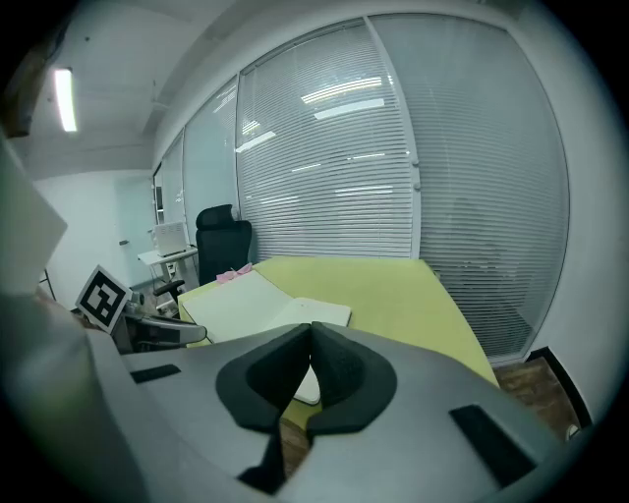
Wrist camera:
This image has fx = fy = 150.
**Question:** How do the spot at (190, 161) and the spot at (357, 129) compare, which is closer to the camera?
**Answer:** The spot at (357, 129).

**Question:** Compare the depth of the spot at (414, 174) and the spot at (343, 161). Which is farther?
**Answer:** The spot at (343, 161).

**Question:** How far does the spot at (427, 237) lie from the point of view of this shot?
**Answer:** Approx. 0.577 m.

